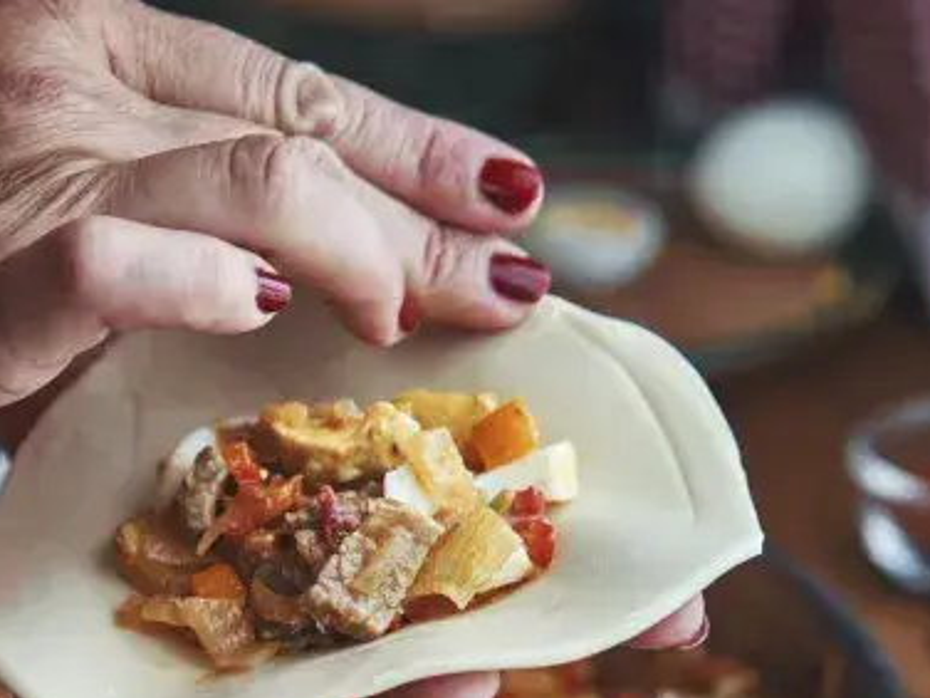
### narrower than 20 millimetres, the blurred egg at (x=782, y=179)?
no

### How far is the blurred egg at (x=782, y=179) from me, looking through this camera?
about 1134 millimetres

